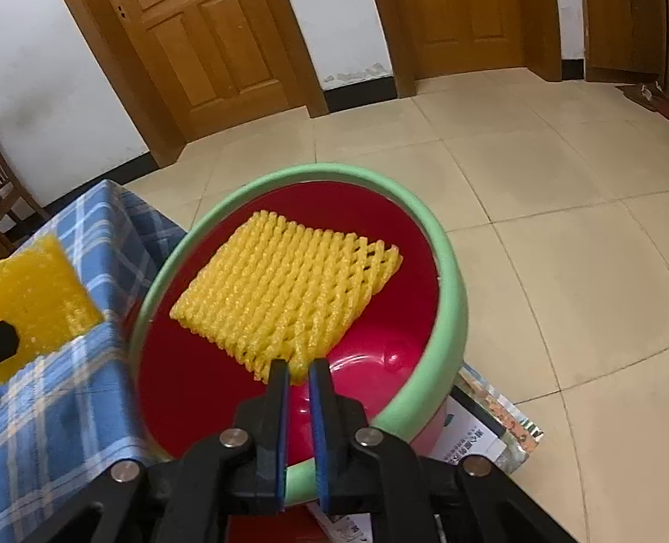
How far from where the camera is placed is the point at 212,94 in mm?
1703

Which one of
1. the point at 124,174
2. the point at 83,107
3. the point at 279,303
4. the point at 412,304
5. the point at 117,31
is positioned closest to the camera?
the point at 279,303

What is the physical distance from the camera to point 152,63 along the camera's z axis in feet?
4.937

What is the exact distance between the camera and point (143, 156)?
1722 mm

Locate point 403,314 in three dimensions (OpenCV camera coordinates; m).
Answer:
(0.075, 0.046, 0.373)

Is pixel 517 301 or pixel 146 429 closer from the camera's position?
pixel 146 429

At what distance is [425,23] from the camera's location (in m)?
1.472

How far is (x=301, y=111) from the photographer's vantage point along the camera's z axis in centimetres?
173.7

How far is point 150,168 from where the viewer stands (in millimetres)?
1786

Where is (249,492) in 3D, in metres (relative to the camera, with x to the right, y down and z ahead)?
(-0.017, 0.047, 0.063)

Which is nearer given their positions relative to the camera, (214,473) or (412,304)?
(214,473)

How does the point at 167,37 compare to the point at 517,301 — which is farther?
the point at 167,37

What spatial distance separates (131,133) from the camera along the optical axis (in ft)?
5.295

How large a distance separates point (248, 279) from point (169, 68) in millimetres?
1974

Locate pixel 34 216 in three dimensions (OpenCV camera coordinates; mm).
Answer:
(-2124, -421, 1832)

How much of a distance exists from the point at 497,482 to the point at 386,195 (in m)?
0.203

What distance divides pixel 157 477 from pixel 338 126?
1626 millimetres

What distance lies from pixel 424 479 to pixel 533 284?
0.843 metres

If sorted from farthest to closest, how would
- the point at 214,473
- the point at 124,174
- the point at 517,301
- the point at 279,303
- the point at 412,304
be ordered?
the point at 124,174
the point at 517,301
the point at 412,304
the point at 279,303
the point at 214,473

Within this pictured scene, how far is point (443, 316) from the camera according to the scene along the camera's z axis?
0.540 feet

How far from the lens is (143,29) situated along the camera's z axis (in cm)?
134.2

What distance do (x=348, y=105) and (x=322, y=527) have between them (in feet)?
5.591

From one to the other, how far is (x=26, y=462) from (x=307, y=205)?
11.56 inches
